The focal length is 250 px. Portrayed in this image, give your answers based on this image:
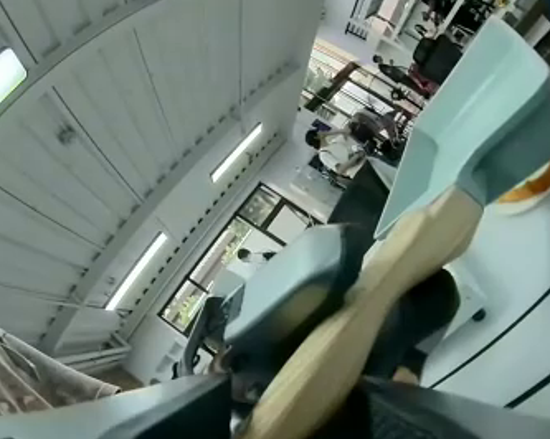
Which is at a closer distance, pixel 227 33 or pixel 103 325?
pixel 227 33

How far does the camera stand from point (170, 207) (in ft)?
11.339

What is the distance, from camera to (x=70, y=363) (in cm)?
218.5

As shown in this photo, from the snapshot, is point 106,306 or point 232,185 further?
point 232,185

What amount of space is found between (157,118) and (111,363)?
367.6cm

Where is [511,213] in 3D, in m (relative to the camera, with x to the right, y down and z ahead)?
(0.328, -0.019, 0.268)

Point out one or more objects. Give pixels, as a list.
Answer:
- handle [339,340]

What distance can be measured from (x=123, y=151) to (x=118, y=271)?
5.668ft

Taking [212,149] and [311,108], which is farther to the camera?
[311,108]

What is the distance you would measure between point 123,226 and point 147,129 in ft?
3.821

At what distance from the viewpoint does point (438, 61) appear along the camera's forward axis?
205.2 centimetres

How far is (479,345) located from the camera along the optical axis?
19.9cm

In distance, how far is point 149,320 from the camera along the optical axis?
12.331 ft

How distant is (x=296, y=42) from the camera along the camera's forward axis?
145.34 inches

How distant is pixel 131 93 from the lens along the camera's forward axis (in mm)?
1912

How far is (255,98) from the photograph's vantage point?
3.601 meters

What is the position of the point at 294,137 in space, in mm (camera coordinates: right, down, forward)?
(394, -1676, 5039)

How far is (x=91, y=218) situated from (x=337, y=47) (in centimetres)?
617.5
